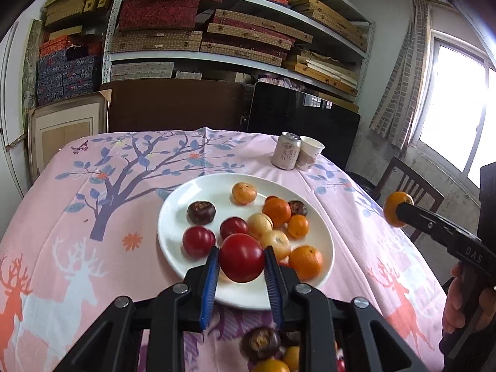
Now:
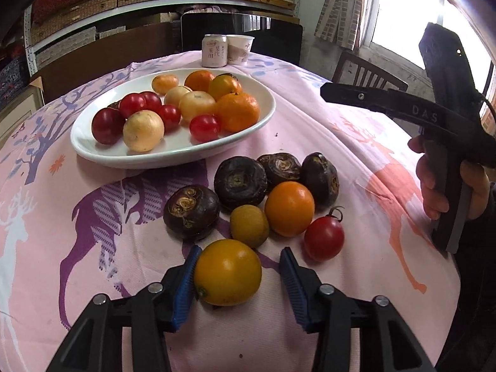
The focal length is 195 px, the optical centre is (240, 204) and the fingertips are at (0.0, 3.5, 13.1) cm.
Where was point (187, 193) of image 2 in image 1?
[262, 334]
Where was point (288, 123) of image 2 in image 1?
[336, 266]
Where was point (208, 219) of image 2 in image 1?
[272, 351]
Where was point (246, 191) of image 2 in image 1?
[298, 337]
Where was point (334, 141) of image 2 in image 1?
[365, 289]
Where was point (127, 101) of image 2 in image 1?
[228, 238]
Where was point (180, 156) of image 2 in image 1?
[261, 308]
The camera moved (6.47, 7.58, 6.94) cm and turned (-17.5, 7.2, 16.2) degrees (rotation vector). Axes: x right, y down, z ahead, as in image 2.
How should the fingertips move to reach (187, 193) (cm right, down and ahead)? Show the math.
Match in image 1: (262, 334)
Lens distortion: too large to triangulate
Depth ≈ 13.0 cm
Right of the camera ≈ -3.7 cm
Down from the camera ≈ -0.7 cm
Offset = (right, down, depth) - fingertips = (-3.7, -0.7, 13.0) - (0.0, 3.5, 13.1) = (-3.7, -4.2, -0.1) cm
Would the fingertips close on that exact spot? no
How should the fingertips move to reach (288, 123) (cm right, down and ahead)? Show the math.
Match in image 1: (336, 266)
Lens distortion: too large to triangulate
Depth ≈ 23.7 cm
Right of the camera ≈ 6.3 cm
Down from the camera ≈ -10.8 cm
Offset = (right, down, depth) - fingertips = (6.3, -10.8, 23.7) - (0.0, 3.5, 13.1) = (6.3, -14.3, 10.6) cm
Would the fingertips close on that exact spot? no
